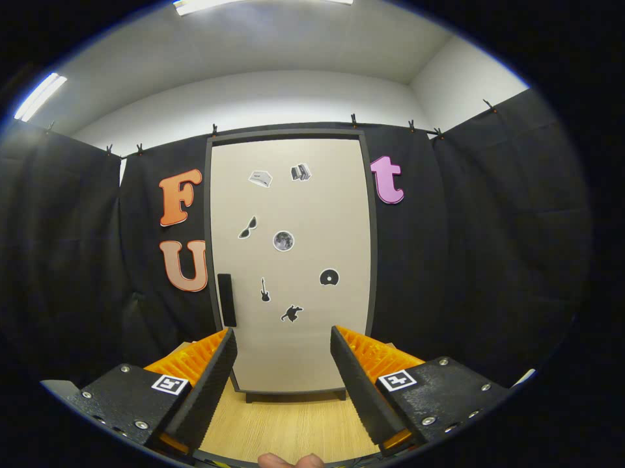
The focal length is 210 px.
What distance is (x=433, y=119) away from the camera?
0.954m

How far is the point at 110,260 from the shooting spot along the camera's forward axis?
72.2cm

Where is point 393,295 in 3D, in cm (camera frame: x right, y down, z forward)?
(38.5, 31.9, 90.7)

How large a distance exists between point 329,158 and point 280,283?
0.250 meters

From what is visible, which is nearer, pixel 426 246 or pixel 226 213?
pixel 226 213

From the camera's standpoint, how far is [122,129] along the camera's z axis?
87.0 cm

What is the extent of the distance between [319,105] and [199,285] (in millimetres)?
1224

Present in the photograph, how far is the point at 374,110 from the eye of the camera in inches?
39.38

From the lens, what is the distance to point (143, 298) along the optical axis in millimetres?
809

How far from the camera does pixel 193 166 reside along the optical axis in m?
0.836

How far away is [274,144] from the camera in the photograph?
1.086 feet

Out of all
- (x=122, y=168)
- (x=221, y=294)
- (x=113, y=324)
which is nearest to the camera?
(x=221, y=294)

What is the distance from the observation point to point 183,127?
0.895m

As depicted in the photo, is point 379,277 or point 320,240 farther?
point 379,277

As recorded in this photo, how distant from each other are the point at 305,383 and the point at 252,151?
1.713ft

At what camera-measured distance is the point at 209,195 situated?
1.063 ft

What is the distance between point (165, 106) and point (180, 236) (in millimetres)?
1080

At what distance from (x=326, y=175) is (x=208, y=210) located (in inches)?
8.13

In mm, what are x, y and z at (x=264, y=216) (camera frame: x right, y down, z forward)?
(-75, -33, 329)

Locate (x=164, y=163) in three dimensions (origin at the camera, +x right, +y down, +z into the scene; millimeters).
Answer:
(-734, -430, 839)

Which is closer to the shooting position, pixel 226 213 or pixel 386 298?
pixel 226 213

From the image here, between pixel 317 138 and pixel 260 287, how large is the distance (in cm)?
30.6

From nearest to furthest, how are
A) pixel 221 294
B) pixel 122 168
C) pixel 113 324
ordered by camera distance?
pixel 221 294 < pixel 113 324 < pixel 122 168
